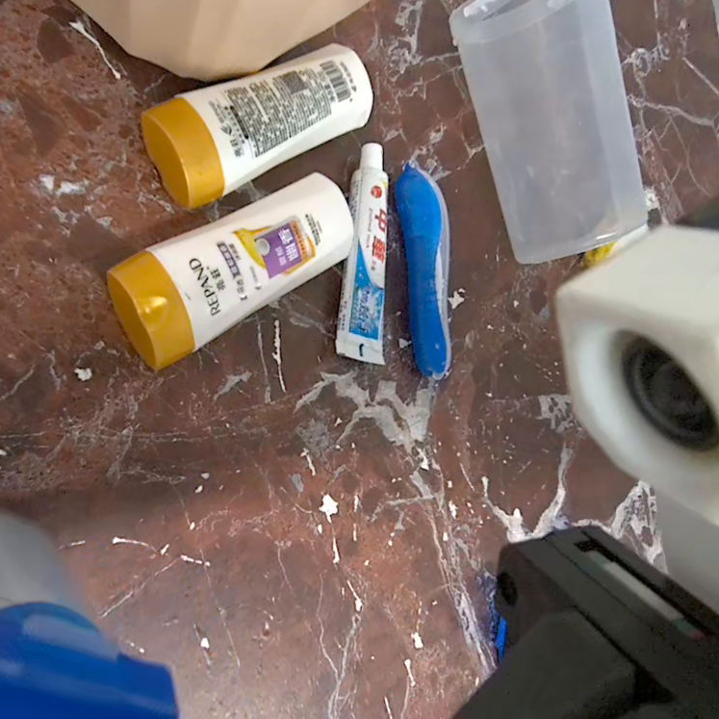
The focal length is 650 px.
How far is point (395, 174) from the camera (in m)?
0.36
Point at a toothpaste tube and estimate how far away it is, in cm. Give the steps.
Pixel: (363, 280)
Opposite edges: (359, 359), (366, 144)
Apparent size = √((366 - 359)² + (359 - 144)²) = 215 px
Real size ≈ 10.6 cm
Depth = focal length · real size / apparent size = 650 · 10.6 / 215 = 32.0 cm
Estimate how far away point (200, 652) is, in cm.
26.7
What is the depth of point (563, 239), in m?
0.37
